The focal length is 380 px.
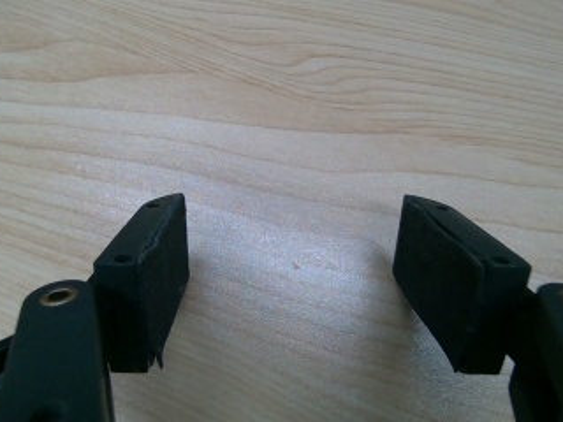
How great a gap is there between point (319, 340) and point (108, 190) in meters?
0.077

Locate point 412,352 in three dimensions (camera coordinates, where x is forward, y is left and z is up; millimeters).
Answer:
(98, -33, -36)

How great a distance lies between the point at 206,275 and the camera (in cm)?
10.5

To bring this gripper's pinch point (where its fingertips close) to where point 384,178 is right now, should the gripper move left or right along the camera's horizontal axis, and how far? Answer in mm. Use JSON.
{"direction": "right", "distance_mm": 30}

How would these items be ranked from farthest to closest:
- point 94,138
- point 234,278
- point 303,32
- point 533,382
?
point 303,32 > point 94,138 > point 234,278 > point 533,382

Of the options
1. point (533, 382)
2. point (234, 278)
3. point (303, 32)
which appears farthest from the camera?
point (303, 32)

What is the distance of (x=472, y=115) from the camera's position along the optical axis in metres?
0.139

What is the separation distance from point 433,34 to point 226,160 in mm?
105

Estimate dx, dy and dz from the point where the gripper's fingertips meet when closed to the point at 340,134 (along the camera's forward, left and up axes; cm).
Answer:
(1.9, -1.7, 3.3)

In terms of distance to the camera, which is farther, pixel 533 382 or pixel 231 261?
pixel 231 261

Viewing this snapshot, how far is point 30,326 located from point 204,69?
11.6 cm

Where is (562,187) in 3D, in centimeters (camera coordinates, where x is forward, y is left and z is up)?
(12.6, -8.9, 0.8)

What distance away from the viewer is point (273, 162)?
0.125 metres

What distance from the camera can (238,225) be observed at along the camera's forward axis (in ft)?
0.370

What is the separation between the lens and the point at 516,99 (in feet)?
0.473

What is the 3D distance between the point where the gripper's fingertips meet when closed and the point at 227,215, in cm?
2.0

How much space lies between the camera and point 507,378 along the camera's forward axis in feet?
0.315

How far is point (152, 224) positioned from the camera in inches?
2.92

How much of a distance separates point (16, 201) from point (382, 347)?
0.115 metres

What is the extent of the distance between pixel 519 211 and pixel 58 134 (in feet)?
0.497

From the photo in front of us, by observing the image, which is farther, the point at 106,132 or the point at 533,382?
the point at 106,132

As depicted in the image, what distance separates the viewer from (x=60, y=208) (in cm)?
11.3

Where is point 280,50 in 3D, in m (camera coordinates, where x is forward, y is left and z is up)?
(0.152, 0.001, 0.064)

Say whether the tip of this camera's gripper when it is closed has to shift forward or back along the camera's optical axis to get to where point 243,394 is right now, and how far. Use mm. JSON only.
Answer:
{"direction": "back", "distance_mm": 22}

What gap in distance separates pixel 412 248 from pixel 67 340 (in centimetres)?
6.9

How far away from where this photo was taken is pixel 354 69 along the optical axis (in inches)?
5.83

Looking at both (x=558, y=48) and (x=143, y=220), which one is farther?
(x=558, y=48)
